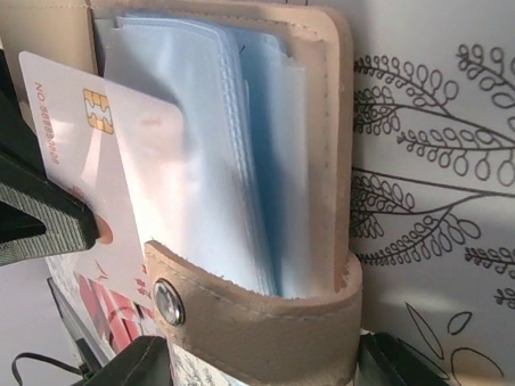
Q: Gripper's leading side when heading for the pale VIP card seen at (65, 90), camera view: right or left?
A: left
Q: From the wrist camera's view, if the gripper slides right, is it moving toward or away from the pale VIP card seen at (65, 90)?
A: away from
